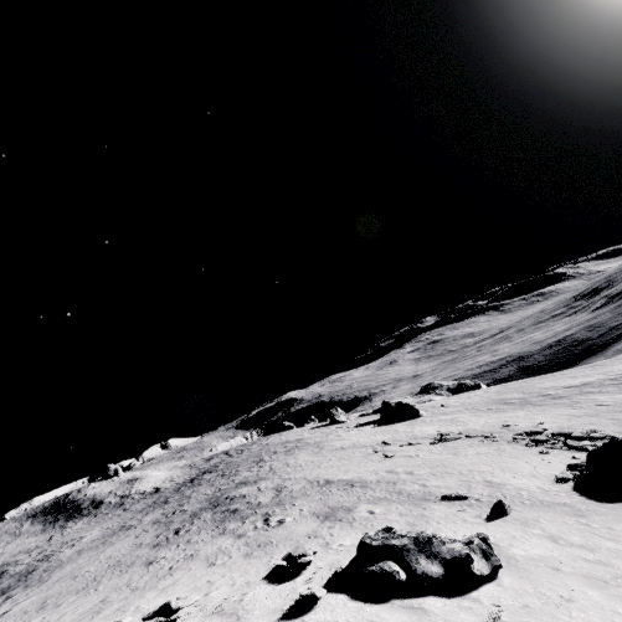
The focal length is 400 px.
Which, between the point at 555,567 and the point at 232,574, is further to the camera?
the point at 232,574

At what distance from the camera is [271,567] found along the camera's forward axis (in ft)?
40.1

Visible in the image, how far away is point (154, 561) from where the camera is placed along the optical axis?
18.2 metres

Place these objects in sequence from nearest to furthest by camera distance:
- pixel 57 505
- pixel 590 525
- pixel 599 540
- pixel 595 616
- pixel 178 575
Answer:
pixel 595 616 < pixel 599 540 < pixel 590 525 < pixel 178 575 < pixel 57 505

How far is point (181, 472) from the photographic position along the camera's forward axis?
6750 centimetres

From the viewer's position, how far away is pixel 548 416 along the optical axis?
3431 centimetres

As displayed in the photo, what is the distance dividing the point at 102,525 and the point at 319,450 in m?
26.9

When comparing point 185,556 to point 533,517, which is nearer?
point 533,517

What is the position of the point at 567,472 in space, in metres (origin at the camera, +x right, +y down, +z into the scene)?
(11.36, 7.27, 18.23)

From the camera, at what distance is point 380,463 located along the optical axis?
26469 millimetres

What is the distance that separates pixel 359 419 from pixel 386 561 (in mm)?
54542

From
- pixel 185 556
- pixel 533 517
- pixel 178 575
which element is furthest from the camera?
pixel 185 556

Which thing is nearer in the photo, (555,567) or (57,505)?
(555,567)

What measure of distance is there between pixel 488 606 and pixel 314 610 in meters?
3.39

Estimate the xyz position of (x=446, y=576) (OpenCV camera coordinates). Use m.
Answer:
(2.91, 5.81, 8.81)

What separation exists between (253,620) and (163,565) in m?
11.1

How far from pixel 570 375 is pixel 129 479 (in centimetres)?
7083

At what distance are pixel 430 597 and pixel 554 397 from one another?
39943mm

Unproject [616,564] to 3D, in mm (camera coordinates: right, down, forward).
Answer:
(7183, 6040, 9770)

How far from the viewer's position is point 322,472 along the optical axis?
89.4ft

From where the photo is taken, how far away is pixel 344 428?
50.2 metres

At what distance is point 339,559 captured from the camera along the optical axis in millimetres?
11373

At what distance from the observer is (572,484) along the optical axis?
56.3 ft
